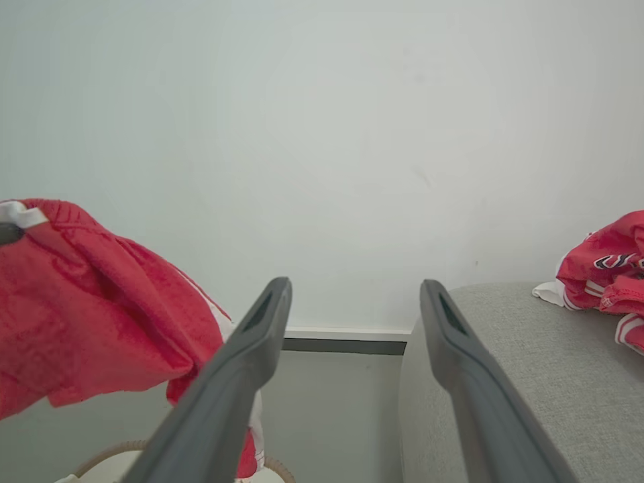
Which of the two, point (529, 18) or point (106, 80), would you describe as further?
point (106, 80)

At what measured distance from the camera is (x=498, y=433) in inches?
2.14

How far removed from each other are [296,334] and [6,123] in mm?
720

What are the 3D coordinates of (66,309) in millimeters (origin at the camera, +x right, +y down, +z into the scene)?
(-161, 43, 216)

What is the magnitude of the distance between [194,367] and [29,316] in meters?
0.106

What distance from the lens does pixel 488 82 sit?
0.532 metres

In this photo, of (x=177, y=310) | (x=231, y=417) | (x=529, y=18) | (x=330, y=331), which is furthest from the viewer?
(x=330, y=331)

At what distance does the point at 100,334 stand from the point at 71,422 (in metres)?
0.634

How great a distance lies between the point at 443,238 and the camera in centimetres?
64.7

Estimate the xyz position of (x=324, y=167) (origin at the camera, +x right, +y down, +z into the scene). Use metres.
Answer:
(0.006, -0.139, 0.630)

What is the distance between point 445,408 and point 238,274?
1.828 ft

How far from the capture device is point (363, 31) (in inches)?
21.20

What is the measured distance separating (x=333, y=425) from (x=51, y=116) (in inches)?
31.42

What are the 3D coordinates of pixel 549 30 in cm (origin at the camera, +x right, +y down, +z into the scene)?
(35.9, -33.7, 48.9)

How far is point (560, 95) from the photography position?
1.699ft

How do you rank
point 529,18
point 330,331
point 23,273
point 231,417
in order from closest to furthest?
point 231,417 < point 23,273 < point 529,18 < point 330,331

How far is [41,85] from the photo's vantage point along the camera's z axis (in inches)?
25.61

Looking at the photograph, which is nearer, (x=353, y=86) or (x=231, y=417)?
(x=231, y=417)

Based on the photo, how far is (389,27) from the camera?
52.9 centimetres

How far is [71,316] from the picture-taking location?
0.715 ft

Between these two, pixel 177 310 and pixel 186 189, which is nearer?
pixel 177 310

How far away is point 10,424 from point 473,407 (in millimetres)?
937

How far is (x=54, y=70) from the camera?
0.636 meters
